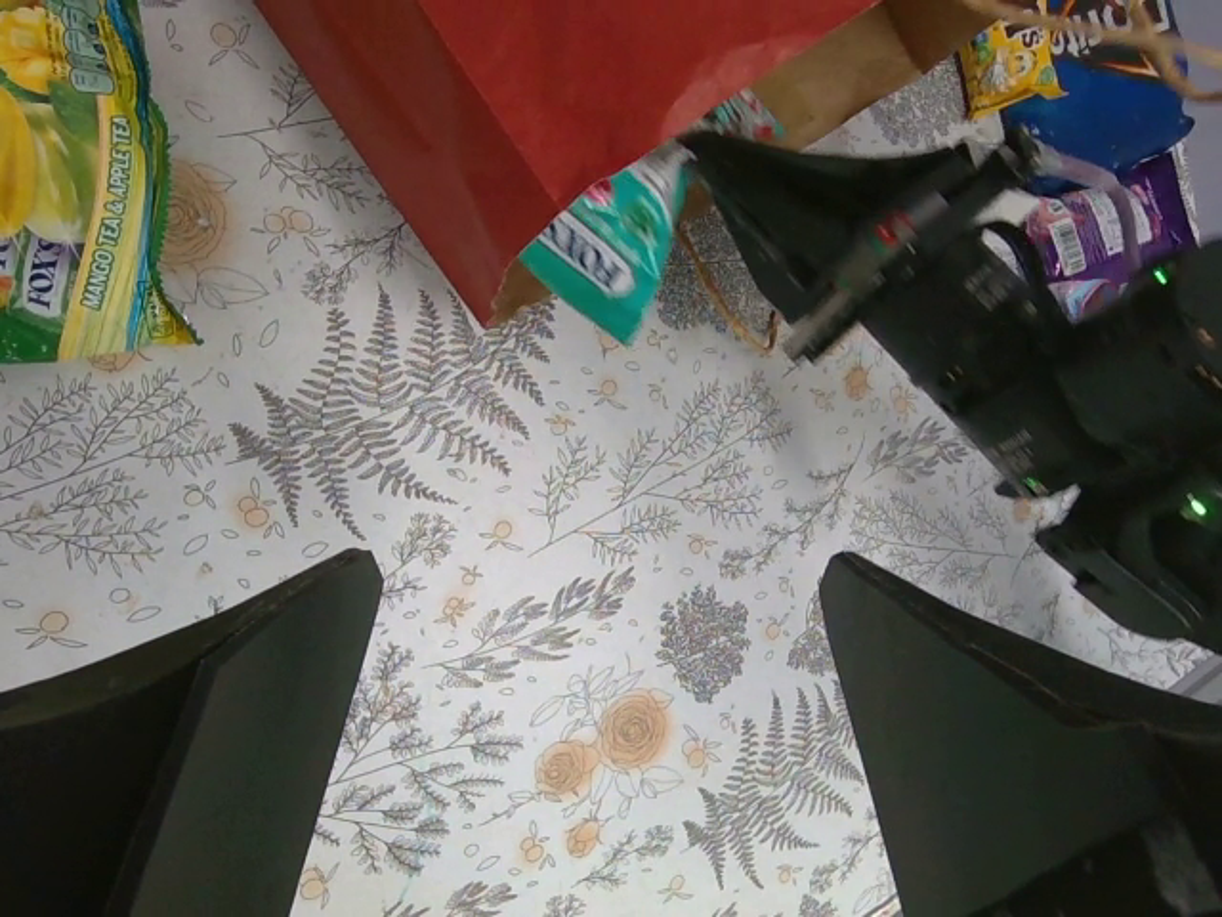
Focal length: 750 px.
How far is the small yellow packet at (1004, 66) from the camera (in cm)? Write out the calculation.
Physical size: about 5.5 cm
Opposite edges: (965, 77), (1051, 54)
Size in the image = sqrt((1051 - 965)^2 + (77 - 54)^2) = 89 px
Distance from the camera = focal length * physical size / size in the image = 750 * 5.5 / 89 = 46.3 cm
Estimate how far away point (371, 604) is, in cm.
14.6
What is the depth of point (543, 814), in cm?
36.2
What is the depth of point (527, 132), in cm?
20.6
